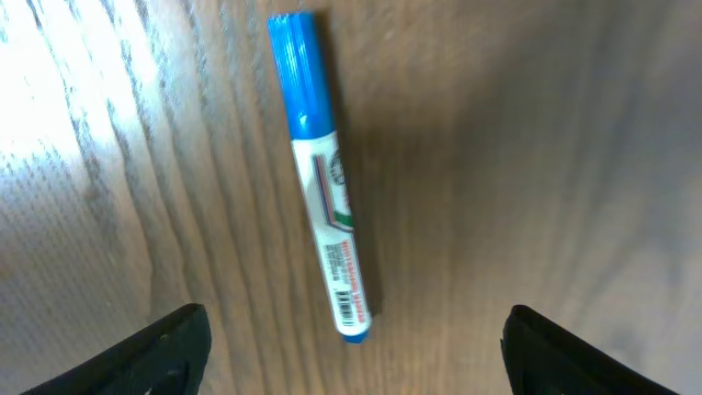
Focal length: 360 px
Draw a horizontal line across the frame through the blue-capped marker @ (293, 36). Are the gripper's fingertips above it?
No.
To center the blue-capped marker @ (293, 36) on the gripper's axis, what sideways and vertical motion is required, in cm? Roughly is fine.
2 centimetres left, then 7 centimetres up.
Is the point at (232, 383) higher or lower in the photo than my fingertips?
Lower.
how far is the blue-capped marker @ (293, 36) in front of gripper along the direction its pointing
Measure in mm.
49 millimetres forward.
